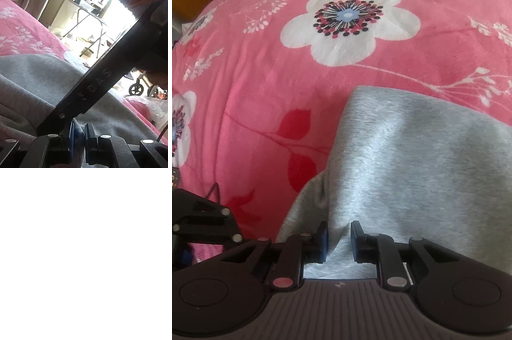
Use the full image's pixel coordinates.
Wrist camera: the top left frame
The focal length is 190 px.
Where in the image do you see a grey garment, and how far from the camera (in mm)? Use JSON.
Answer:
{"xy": [27, 77], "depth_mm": 293}

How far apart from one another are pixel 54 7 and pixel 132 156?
2.070 metres

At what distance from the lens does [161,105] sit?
1603 millimetres

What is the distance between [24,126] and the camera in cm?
19.1

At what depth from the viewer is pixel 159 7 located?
0.131 m

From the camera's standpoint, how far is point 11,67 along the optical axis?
11.26 inches

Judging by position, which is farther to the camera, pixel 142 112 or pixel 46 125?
pixel 142 112

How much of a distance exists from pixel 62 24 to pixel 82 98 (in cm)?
214.3

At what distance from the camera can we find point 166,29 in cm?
14.8

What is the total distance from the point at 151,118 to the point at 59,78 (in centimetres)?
132.3

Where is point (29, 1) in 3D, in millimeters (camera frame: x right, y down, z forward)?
(-517, -779, 1654)

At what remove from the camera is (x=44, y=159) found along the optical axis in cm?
7.8

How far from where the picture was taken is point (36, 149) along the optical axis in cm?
8.7

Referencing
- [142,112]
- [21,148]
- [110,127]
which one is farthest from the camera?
[142,112]

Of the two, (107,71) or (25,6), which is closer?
(107,71)

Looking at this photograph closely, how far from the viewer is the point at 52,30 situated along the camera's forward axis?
6.997 feet

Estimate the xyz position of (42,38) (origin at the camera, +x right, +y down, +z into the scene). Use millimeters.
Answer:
(-111, -122, 496)

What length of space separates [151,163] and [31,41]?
43.0cm
